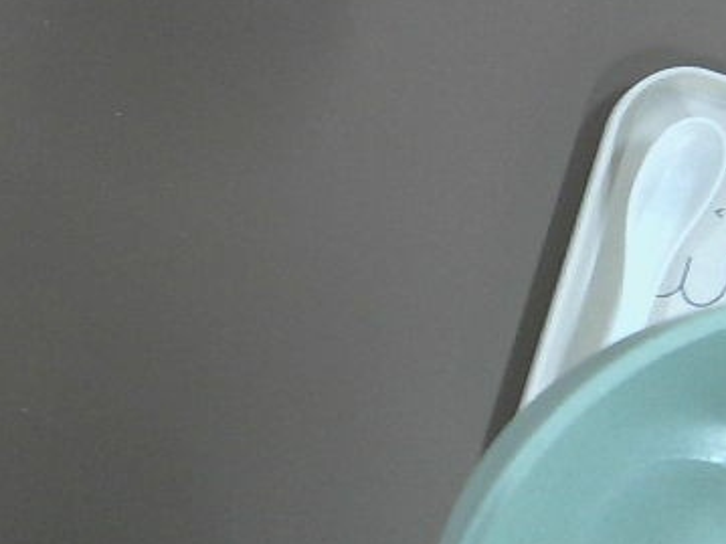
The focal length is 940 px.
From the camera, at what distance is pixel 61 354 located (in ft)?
1.270

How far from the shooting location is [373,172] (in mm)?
393

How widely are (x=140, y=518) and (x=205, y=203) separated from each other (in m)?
0.136

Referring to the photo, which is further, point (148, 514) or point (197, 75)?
point (148, 514)

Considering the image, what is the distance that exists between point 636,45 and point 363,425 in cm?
20.2

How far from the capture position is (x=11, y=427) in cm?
38.9

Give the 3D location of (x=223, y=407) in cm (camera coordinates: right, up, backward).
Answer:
(-5.9, -5.7, -40.0)

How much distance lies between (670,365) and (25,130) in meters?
0.276

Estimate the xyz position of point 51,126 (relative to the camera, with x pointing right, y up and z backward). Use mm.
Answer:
(-124, 58, -372)

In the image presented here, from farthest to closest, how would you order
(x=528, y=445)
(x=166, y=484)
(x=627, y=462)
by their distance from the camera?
1. (x=166, y=484)
2. (x=627, y=462)
3. (x=528, y=445)

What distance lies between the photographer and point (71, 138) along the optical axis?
37.4 cm

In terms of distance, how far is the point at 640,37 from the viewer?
400mm

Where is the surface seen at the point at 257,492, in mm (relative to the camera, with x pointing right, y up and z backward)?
(-45, -94, -408)

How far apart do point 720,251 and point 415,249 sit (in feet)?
0.453

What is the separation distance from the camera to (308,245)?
0.394 metres

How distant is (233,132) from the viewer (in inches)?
15.05

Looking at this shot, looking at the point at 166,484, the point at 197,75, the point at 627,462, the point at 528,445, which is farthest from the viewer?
the point at 166,484

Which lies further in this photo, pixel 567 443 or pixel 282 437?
pixel 282 437

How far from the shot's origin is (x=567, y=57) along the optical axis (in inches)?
15.64

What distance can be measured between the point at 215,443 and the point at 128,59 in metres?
0.163

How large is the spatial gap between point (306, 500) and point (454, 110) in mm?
179

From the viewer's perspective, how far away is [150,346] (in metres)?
0.392

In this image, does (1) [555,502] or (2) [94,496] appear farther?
(2) [94,496]
